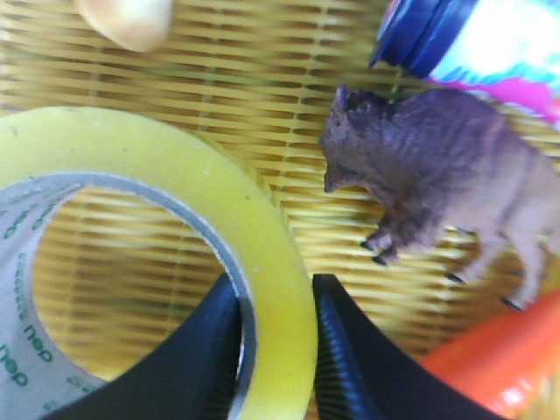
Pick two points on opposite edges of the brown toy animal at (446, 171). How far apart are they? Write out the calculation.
Physical size ~ 5.4 cm
Edge pixels: (421, 250), (472, 95)
Apparent size = sqrt((472 - 421)**2 + (250 - 95)**2) = 163 px
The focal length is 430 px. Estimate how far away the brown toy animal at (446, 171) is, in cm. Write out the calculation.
Distance = focal length * physical size / apparent size = 430 * 5.4 / 163 = 14.2 cm
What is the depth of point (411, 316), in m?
0.17
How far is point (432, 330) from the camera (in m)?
0.17
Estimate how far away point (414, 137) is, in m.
0.14
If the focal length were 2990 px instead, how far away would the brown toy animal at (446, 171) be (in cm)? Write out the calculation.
Distance = focal length * physical size / apparent size = 2990 * 5.4 / 163 = 99.1 cm
